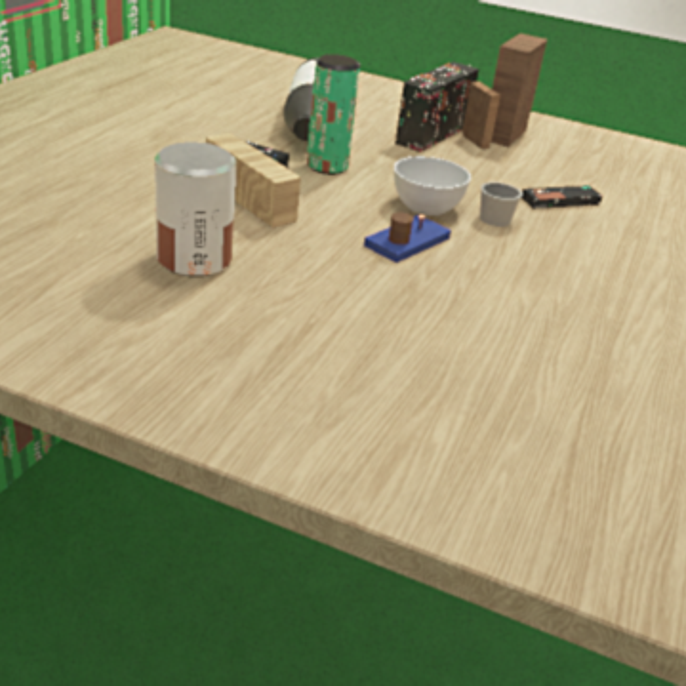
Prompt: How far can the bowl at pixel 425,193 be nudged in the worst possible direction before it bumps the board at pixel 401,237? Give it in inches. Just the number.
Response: 0.6

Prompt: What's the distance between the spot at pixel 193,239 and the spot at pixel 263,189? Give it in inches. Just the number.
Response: 5.9

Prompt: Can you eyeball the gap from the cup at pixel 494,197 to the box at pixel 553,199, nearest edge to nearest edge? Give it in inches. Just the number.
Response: 1.7

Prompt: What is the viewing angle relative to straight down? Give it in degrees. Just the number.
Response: 57

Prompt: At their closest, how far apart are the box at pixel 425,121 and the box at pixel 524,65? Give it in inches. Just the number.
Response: 1.3

